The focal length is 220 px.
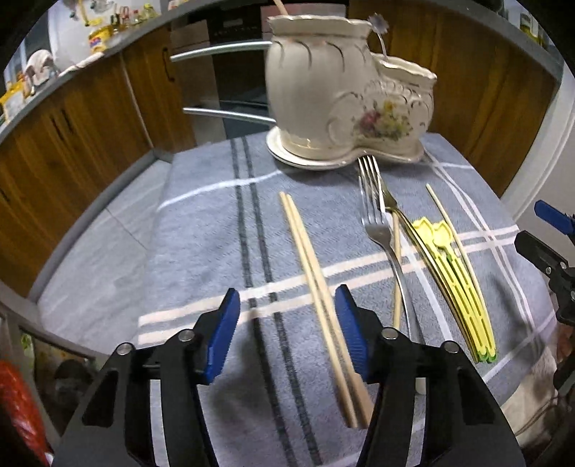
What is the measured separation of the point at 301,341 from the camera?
128mm

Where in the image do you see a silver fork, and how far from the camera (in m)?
(377, 223), 0.181 m

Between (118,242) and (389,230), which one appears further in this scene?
(118,242)

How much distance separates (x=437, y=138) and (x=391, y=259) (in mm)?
276

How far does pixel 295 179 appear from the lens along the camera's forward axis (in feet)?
0.700

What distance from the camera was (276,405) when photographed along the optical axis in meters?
0.103

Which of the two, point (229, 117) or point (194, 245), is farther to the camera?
point (229, 117)

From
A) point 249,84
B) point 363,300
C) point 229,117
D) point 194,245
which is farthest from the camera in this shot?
point 229,117

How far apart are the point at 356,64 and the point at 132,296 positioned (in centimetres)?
88.9

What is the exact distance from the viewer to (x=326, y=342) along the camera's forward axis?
127 mm

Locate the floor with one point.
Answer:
(108, 234)

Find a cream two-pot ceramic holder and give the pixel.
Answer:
(323, 101)

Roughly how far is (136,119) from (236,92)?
2.510 feet

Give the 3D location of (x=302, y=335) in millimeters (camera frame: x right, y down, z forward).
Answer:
(9, 62, 130)

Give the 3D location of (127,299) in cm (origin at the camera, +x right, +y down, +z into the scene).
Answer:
(-59.3, 23.2, 63.9)

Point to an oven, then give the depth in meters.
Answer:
(230,72), 0.482 meters

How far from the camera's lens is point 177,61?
0.505 m

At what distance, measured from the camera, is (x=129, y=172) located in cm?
98.8

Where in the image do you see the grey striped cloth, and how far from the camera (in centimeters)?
[216, 223], 18.2 centimeters

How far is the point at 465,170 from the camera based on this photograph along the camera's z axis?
0.233m

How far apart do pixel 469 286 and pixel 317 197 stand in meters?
0.160

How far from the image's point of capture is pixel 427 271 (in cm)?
15.2
